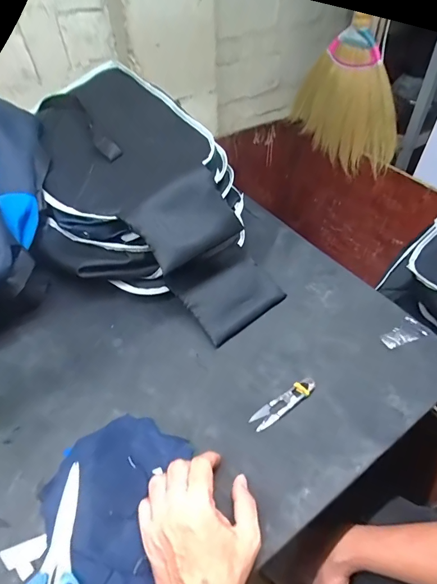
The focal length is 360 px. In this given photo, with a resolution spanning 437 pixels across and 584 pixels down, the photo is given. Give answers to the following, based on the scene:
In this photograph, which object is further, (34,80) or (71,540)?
(34,80)

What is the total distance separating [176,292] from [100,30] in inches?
39.30

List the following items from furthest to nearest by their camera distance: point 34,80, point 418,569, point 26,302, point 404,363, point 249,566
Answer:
point 34,80 > point 26,302 > point 404,363 > point 418,569 > point 249,566

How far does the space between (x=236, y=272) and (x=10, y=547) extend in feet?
1.492

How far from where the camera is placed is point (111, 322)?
0.586 meters

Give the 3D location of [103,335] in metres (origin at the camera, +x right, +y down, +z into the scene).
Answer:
(-0.182, 0.068, 0.571)

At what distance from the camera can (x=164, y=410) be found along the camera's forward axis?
1.595 feet

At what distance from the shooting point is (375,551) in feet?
1.530

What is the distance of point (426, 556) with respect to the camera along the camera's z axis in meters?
0.427

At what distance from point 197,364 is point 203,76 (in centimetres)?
115.6

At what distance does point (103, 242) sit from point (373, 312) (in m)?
0.441

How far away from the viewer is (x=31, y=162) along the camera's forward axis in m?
0.615

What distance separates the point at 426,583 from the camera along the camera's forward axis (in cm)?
43.3

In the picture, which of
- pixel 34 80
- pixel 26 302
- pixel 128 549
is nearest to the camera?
pixel 128 549

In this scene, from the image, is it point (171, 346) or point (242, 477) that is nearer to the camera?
point (242, 477)

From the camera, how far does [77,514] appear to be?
0.401 m

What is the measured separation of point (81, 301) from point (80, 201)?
6.37 inches

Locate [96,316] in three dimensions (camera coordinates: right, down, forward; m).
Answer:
(-0.198, 0.040, 0.591)

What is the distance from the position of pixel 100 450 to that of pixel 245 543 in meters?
0.200

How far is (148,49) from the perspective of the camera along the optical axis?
1176 millimetres

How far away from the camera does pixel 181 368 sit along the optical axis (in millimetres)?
535

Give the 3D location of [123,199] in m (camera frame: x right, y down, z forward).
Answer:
(-0.145, -0.141, 0.554)
